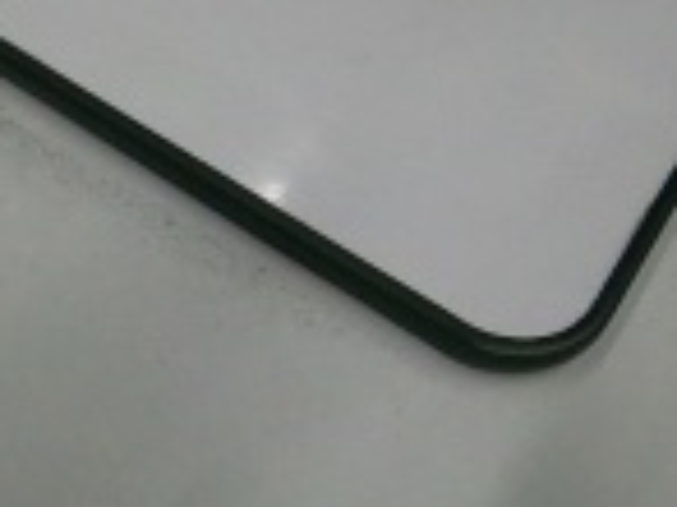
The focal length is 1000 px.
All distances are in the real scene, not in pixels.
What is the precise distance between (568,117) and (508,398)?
0.064m

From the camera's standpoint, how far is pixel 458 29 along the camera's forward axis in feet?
0.665

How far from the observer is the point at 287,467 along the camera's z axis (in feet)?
0.463

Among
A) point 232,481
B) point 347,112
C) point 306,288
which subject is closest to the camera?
point 232,481

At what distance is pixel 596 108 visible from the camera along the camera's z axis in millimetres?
195

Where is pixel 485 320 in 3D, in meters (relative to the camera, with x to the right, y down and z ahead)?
(0.023, 0.011, 0.159)

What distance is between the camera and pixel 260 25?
7.62 inches

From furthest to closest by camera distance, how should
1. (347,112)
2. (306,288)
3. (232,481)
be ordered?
1. (347,112)
2. (306,288)
3. (232,481)

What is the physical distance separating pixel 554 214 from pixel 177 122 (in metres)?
0.068

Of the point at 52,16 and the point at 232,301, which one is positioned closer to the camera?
the point at 232,301

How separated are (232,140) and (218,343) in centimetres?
4.0

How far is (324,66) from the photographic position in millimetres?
189

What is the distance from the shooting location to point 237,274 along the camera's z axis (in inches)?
6.30

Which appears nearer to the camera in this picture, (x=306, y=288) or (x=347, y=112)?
(x=306, y=288)

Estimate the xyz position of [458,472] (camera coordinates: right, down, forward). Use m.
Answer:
(0.017, 0.032, 0.145)

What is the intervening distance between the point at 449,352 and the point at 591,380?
0.023m

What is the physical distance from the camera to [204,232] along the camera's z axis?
0.164 metres

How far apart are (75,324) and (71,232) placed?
18 mm

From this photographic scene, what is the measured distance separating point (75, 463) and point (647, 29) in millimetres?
148

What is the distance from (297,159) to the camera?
17.4 cm

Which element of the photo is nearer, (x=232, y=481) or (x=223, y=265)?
(x=232, y=481)

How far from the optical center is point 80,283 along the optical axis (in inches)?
6.08

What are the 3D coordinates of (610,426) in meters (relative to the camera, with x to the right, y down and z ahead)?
(0.042, 0.027, 0.155)
